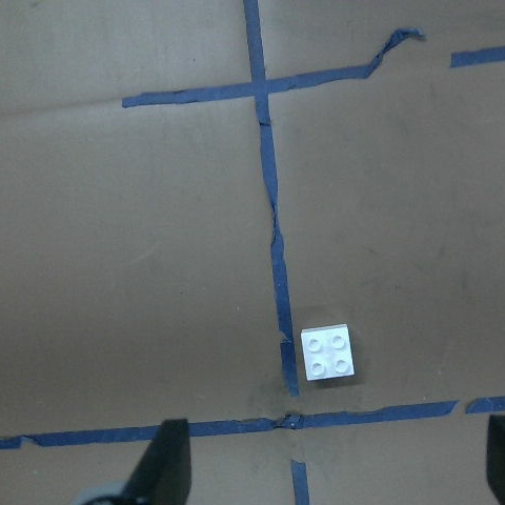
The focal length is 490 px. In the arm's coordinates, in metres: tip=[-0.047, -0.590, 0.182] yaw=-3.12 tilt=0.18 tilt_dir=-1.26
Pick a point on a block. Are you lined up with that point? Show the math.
Block: pixel (326, 346)
Spot straight below the gripper: (332, 355)
Error right in the picture ≈ -0.004 m
Error up in the picture ≈ 0.006 m
Picture right, in the arm's axes = (cos(yaw), sin(yaw)) = (cos(-3.12), sin(-3.12)) = (-1.000, -0.022)
Picture up, in the arm's axes = (-sin(yaw), cos(yaw)) = (0.022, -1.000)
Move = error right * picture right + error up * picture up = -0.004 * (-1.000, -0.022) + 0.006 * (0.022, -1.000) = (0.004, -0.006) m
New position = tip + move = (-0.047, -0.590) + (0.004, -0.006) = (-0.043, -0.596) m
Distance to move = sqrt(0.004^2 + (-0.006)^2) = 0.007 m
Lined up (within 0.02 m)? 0.007 < 0.02, so yes
